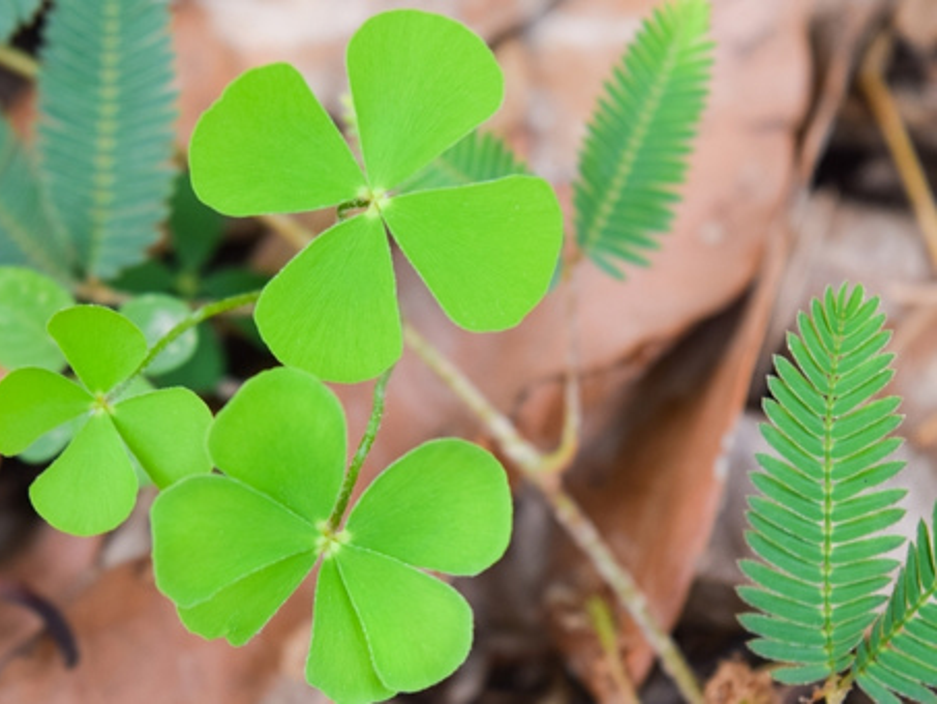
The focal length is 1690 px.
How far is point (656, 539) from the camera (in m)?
0.149
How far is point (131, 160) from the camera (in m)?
0.145
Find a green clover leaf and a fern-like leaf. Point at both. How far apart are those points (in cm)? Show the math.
Green clover leaf: at (104, 421), depth ≈ 11.4 cm
Fern-like leaf: at (824, 493), depth ≈ 11.6 cm
Offset in the image plane ≈ 5.0 cm
Depth offset = 11.6 − 11.4 = 0.2 cm
Straight-line distance = √(offset in the image plane² + depth offset²) = √(5.0² + 0.2²) = 5.0 cm
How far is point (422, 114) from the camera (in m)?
0.112
